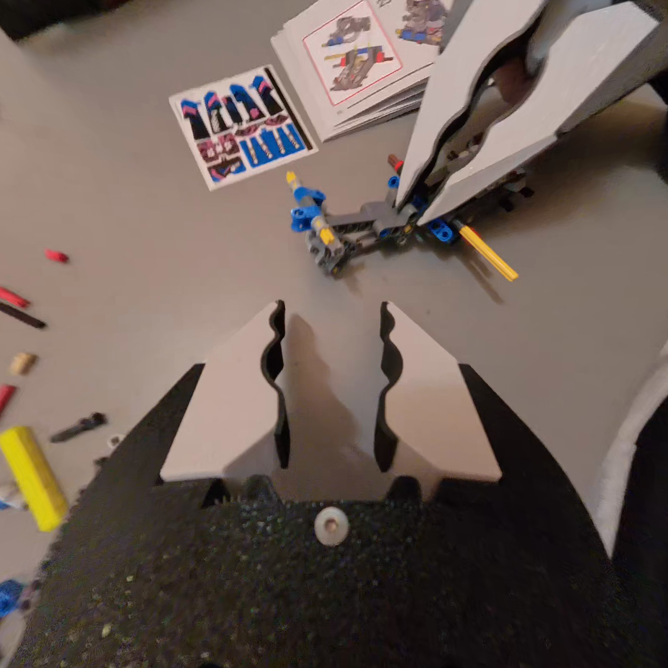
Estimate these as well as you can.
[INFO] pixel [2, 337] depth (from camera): 16 cm
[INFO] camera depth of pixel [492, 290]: 18 cm
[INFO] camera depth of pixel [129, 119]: 20 cm
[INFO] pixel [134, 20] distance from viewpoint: 22 cm
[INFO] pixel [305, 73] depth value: 21 cm
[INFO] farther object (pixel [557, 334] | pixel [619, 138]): pixel [619, 138]
